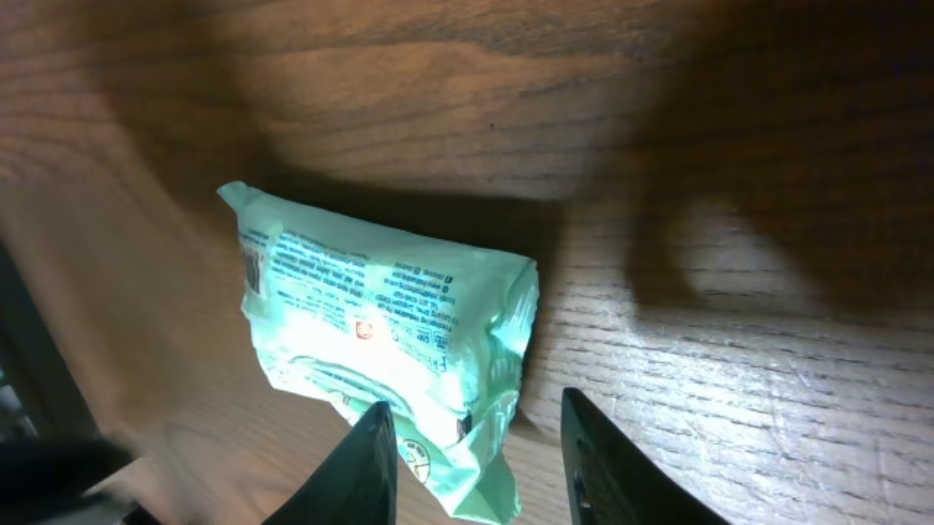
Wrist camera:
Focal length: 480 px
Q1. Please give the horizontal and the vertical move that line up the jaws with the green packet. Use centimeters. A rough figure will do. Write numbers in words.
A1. left two centimetres; up one centimetre

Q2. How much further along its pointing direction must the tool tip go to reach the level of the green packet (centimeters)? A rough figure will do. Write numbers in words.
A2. three centimetres

